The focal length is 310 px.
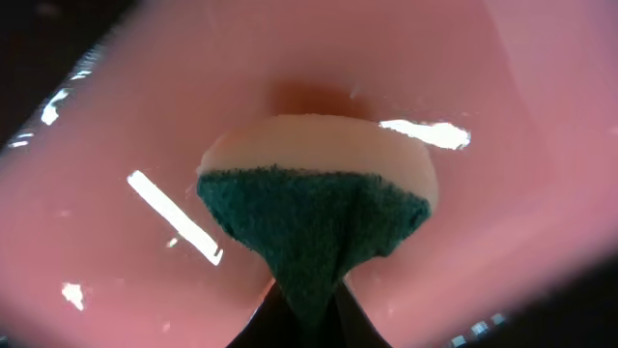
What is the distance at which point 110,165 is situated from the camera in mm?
105

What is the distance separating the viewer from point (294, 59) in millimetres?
93

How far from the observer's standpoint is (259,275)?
12.2 cm

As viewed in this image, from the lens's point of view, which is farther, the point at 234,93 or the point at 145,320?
the point at 145,320

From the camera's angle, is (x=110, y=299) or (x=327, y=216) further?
(x=110, y=299)

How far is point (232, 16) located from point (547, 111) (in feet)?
0.333

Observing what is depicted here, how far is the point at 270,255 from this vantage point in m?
0.073

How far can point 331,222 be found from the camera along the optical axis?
0.073 metres

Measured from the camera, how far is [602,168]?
0.349 ft

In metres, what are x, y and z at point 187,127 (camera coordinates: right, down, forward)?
(-0.039, -0.015, 0.100)

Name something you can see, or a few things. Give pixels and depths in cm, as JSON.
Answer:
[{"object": "red tray", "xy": [483, 222], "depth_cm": 11.4}, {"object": "sponge", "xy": [319, 209], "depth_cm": 7.2}]

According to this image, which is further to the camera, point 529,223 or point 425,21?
point 529,223

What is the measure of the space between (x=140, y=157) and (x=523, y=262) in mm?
147

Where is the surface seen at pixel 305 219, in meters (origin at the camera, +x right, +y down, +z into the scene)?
(-0.001, 0.010, 0.072)

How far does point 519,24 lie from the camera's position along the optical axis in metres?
0.090

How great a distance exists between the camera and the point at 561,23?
9.0cm
